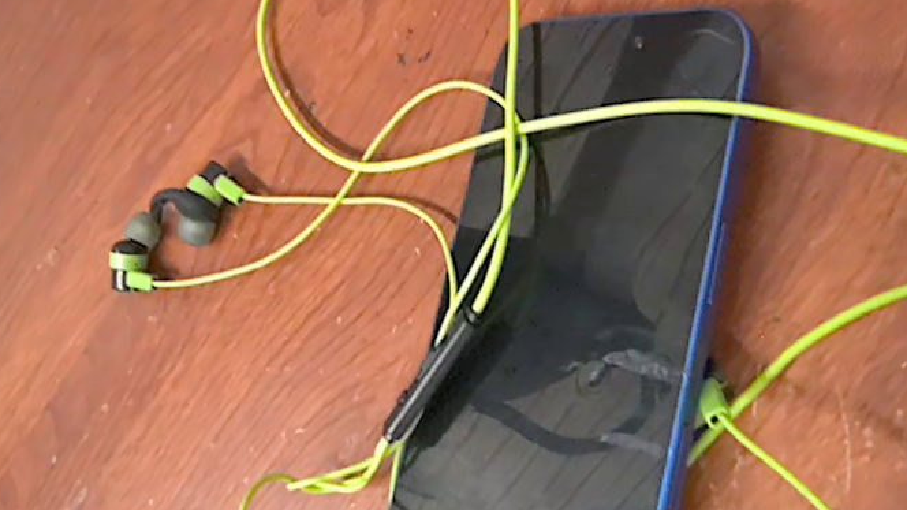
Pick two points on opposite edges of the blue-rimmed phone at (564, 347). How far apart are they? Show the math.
Physical span ≈ 5.8 cm
Edges: (451, 322), (706, 380)
Span in the image = √((706 - 451)² + (380 - 322)²) = 262 px
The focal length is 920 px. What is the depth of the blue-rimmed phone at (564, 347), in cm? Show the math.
Depth = focal length × physical span / span in the image = 920 × 5.8 / 262 = 20.4 cm
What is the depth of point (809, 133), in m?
0.20
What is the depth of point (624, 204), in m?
0.21
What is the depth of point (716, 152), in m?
0.20
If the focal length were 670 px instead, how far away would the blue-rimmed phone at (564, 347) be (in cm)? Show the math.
Depth = focal length × physical span / span in the image = 670 × 5.8 / 262 = 14.8 cm
